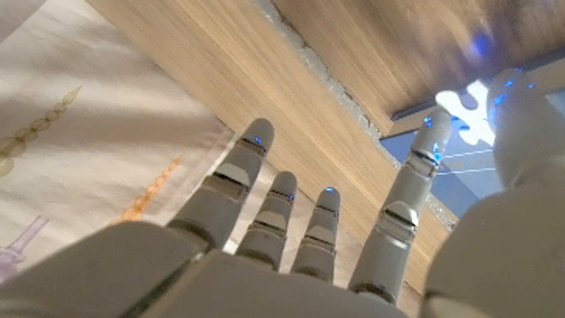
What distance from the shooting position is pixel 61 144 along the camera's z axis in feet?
1.323

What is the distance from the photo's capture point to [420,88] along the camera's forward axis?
185 mm

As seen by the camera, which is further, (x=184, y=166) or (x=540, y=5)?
(x=184, y=166)

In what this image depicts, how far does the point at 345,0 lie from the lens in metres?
0.173

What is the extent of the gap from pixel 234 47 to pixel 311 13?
0.344ft

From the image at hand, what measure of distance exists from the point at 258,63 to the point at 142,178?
0.218m

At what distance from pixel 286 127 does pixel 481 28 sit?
0.768 ft

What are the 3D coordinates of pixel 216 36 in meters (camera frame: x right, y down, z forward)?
(-0.047, -0.086, 0.294)

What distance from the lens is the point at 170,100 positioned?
453 millimetres

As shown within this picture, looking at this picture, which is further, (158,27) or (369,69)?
(158,27)

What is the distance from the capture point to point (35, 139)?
0.396 meters

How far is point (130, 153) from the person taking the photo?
428mm

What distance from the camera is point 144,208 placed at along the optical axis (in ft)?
1.412

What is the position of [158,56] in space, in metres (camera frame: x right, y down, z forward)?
(-0.126, -0.099, 0.419)

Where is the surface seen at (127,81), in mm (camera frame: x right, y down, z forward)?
(-164, -76, 438)

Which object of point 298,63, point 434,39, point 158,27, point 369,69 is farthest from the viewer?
point 158,27

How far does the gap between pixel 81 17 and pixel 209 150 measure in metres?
0.172

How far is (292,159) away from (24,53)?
272mm

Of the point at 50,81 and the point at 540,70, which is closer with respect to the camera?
the point at 540,70

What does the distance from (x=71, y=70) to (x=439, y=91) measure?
38.2cm

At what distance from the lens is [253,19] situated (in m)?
0.239

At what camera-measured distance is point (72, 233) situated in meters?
0.405

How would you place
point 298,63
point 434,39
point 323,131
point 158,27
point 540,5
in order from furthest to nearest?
point 158,27 → point 323,131 → point 298,63 → point 434,39 → point 540,5
